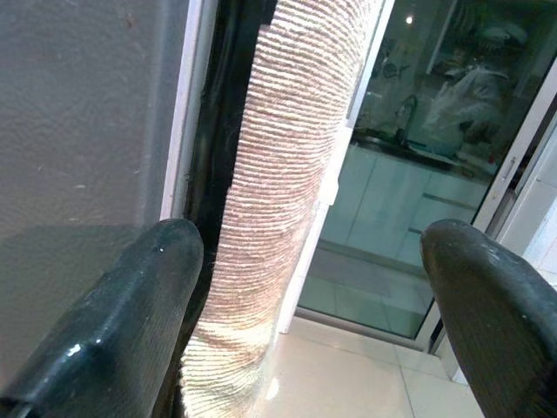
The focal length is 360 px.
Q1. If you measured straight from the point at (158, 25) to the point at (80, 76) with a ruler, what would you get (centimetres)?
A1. Approx. 2.6 cm

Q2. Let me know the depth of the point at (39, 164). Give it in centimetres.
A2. Approx. 10.8 cm

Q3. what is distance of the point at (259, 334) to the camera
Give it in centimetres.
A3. Approx. 14.3 cm

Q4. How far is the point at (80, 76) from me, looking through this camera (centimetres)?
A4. Approx. 9.8 cm

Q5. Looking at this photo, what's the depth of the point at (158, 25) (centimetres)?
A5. Approx. 9.3 cm

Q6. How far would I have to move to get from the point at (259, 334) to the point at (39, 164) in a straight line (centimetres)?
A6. Approx. 9.8 cm

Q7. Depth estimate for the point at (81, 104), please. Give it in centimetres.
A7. Approx. 10.1 cm

